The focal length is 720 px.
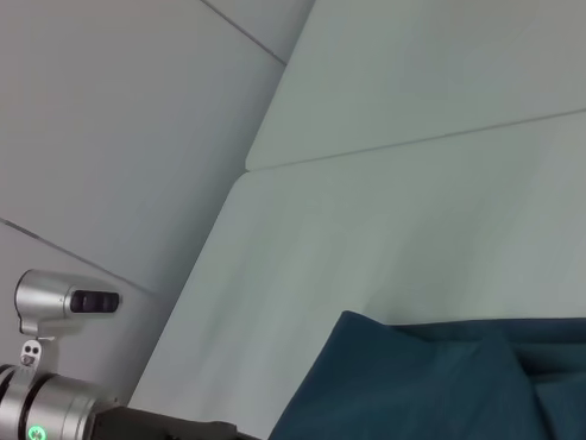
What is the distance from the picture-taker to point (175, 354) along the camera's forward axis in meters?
0.900

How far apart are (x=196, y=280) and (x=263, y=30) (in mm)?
402

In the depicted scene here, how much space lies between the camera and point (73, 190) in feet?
3.166

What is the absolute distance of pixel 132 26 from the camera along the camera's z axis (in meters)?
0.998

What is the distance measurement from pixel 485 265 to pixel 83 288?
1.061 ft

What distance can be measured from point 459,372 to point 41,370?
331 mm

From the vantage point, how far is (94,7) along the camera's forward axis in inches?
38.27

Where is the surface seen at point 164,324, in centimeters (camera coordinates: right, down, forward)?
(-18.2, 14.8, 102.9)

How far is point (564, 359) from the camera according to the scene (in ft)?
1.433

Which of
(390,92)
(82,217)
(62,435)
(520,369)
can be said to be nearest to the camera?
(520,369)

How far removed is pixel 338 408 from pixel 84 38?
0.636 meters

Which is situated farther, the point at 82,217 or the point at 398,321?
the point at 82,217

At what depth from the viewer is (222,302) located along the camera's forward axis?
86.7 centimetres

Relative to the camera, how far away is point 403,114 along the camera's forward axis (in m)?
0.749

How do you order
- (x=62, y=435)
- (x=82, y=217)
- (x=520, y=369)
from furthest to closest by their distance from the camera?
(x=82, y=217), (x=62, y=435), (x=520, y=369)

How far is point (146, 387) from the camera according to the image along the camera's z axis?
923 mm

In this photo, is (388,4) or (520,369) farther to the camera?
(388,4)

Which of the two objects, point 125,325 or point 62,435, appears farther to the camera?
point 125,325

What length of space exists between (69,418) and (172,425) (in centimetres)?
8.1

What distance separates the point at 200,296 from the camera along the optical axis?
3.029ft

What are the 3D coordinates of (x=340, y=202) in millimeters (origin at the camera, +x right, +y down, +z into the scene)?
(51, -18, 764)

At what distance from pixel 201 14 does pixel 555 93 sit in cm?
61.0

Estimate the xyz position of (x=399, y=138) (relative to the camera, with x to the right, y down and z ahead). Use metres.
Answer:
(0.109, -0.083, 0.734)
